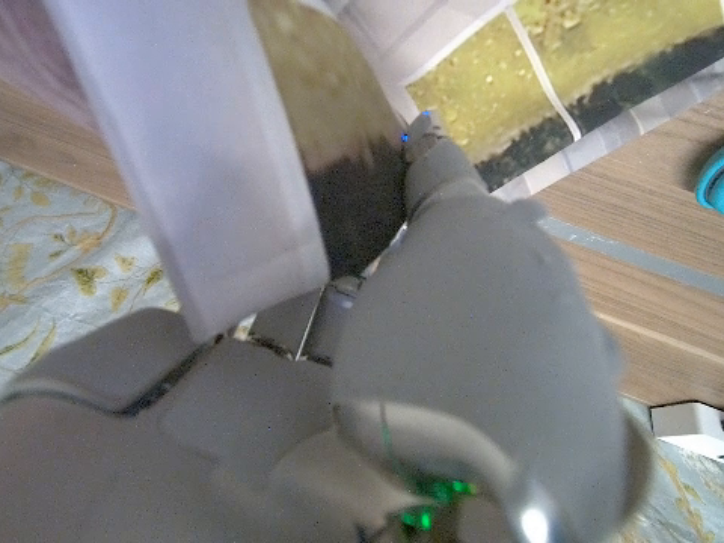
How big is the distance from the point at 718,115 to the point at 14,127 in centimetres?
75.5

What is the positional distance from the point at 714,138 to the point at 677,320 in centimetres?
22.9

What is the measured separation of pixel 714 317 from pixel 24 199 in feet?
3.194

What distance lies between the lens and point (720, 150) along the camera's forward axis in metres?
0.231

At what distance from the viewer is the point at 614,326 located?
42.3 centimetres

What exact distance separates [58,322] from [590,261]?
0.693m

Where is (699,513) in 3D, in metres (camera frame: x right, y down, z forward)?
(0.472, 0.315, 0.477)

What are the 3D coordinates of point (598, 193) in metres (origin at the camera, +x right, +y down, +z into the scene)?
(0.199, -0.060, 0.292)

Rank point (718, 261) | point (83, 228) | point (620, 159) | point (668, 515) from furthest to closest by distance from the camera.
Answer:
point (83, 228) → point (668, 515) → point (718, 261) → point (620, 159)

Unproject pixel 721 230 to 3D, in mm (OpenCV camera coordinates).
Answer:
(293, -31, 285)

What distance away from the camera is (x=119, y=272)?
51.8cm

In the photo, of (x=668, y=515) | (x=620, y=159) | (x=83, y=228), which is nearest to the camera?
(x=620, y=159)

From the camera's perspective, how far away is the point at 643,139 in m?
0.249

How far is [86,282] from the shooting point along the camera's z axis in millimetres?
503

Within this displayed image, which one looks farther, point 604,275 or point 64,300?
point 64,300

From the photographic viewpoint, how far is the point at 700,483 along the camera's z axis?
0.505 meters

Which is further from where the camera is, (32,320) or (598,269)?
(32,320)

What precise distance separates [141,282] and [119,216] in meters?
0.131

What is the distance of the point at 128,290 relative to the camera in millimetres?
508

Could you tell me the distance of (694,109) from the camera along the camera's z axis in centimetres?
22.6

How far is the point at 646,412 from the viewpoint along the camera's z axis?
553mm

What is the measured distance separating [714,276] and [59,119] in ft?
2.419

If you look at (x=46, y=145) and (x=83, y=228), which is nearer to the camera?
(x=46, y=145)
